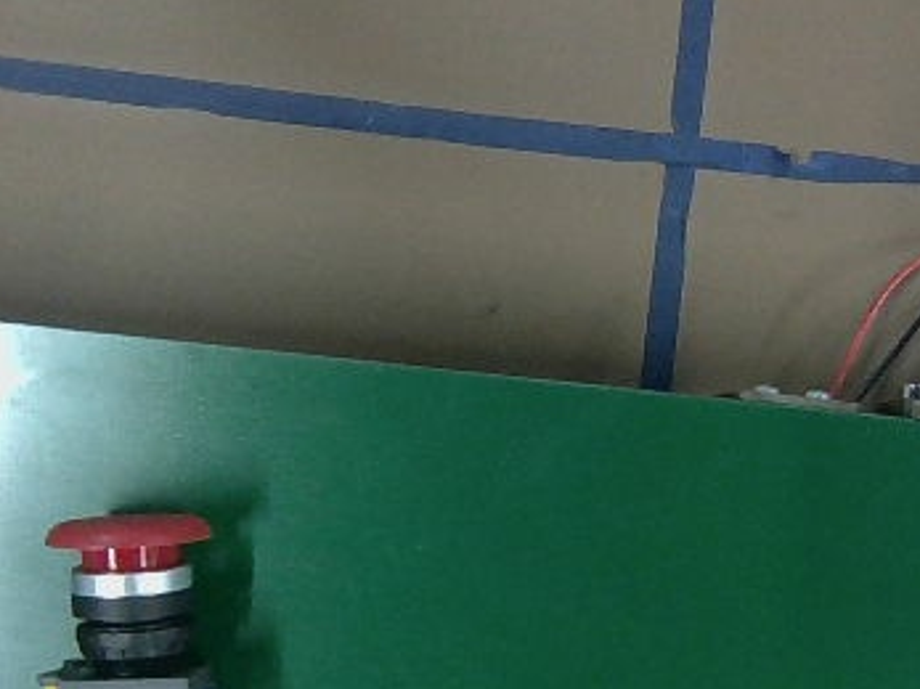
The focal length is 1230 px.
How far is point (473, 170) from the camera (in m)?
0.393
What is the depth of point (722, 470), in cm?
33.1
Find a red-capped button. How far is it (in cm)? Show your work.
Pixel: (128, 541)
Endpoints: (46, 543), (194, 543)
Apparent size = 194 - 46 = 148 px
True size ≈ 3.7 cm
Depth = focal length * true size / apparent size = 1230 * 3.7 / 148 = 30.8 cm
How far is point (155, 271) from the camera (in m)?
0.390
